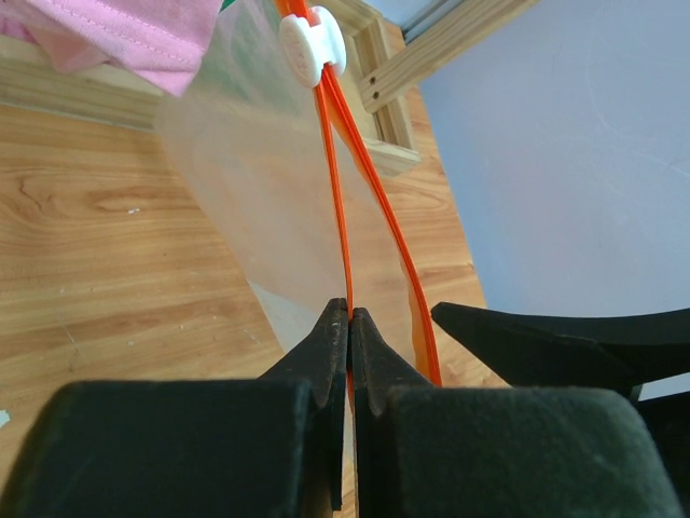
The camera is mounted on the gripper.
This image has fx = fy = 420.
Query: How far away does the point at 156,340 sit from the point where this was shot? A rough figure will do.
Result: ~0.31 m
Query: Depth-wise, how much farther is the point at 135,256 than the point at 639,345? A rough figure will do.
Result: ~0.17 m
Query: Distance from camera to the point at 65,241: does it exceed 0.63 m? Answer yes or no.
Result: no
Query: Camera distance of the point at 588,313? A rough figure will do.
Result: ~0.64 m
